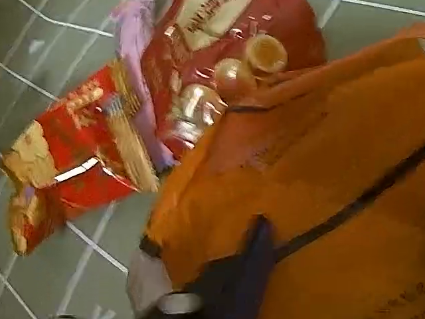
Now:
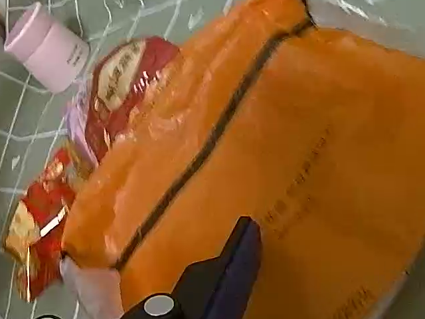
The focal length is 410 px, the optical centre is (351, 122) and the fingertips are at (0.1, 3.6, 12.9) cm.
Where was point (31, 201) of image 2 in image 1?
[51, 127]
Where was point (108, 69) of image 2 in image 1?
out of view
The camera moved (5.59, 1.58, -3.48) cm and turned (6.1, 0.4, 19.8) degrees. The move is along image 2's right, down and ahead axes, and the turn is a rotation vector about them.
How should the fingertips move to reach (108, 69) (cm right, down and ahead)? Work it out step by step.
Match in image 1: out of view, so can't triangulate
Depth by eye: about 18.7 cm
Right of the camera: about -12.8 cm
Down from the camera: about -2.8 cm
From the fingertips = (right, down, depth) - fingertips = (-12.8, -2.8, 18.7) - (0.1, 3.6, 12.9) = (-12.9, -6.4, 5.8) cm
Would the fingertips close on that exact spot? no
